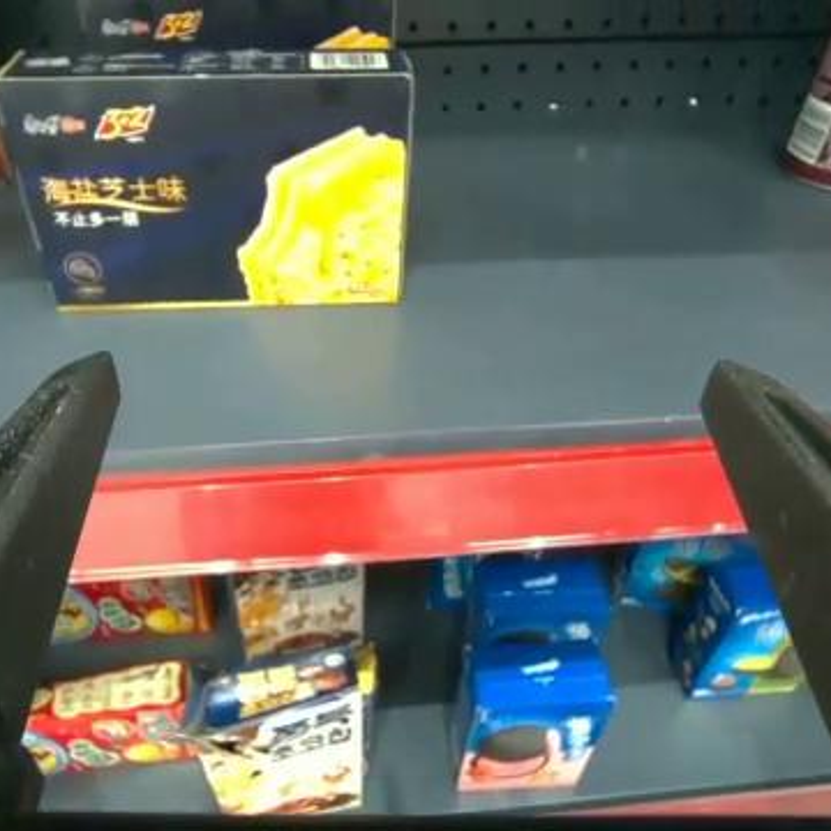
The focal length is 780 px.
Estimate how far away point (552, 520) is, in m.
0.31
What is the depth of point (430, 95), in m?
0.48
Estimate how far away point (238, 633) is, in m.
0.66
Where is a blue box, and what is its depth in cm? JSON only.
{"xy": [227, 178], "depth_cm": 30.8}
